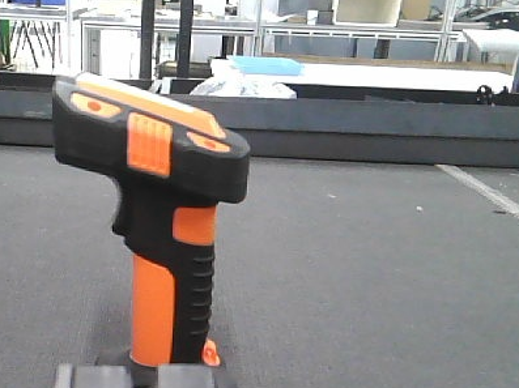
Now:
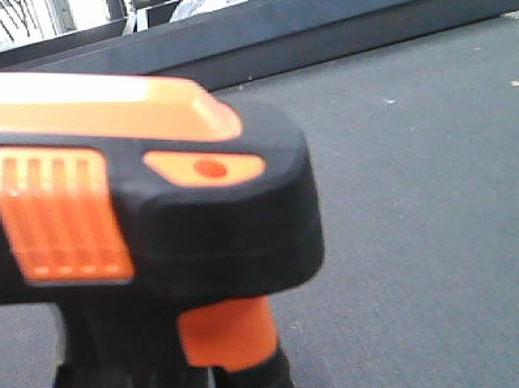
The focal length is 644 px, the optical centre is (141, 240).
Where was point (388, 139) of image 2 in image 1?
[321, 217]
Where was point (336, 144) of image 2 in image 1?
[285, 211]
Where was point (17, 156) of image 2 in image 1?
[139, 117]
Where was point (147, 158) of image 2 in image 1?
[187, 133]
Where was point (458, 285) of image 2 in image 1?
[326, 301]
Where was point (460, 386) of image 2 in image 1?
[305, 343]
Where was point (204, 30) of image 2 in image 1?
[216, 107]
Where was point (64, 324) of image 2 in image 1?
[123, 201]
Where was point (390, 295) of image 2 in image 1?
[285, 296]
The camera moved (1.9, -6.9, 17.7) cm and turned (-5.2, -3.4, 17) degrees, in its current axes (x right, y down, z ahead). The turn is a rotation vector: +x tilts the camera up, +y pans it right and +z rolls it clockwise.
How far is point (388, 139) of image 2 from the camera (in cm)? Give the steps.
Match in image 1: (321, 217)
Lens distortion: small
Corrected for the turn = (321, 217) rotated by (5.2, 3.4, -17) degrees = (341, 99)
Parallax in x = 341 − 388 = -47 px
Pixels from centre = 341 − 141 = 200 px
Depth = (focal length × move right − pixels from centre × move ahead) ÷ parallax = (644 × 1.9 − 200 × 17.7) ÷ (-47) = (1223.6 − 3540) ÷ (-47) = -2316.4 ÷ (-47) = 49.3 cm
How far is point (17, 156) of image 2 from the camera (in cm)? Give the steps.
Match in image 1: (139, 117)
Lens distortion: small
Corrected for the turn = (139, 117) rotated by (5.2, 3.4, -17) degrees = (132, 56)
Parallax in x = 132 − 17 = 115 px
Pixels from centre = 132 − 141 = -9 px
Depth = (focal length × move right − pixels from centre × move ahead) ÷ parallax = (644 × 1.9 − (-9) × 17.7) ÷ 115 = (1223.6 − (-159.3)) ÷ 115 = 1382.9 ÷ 115 = 12.0 cm
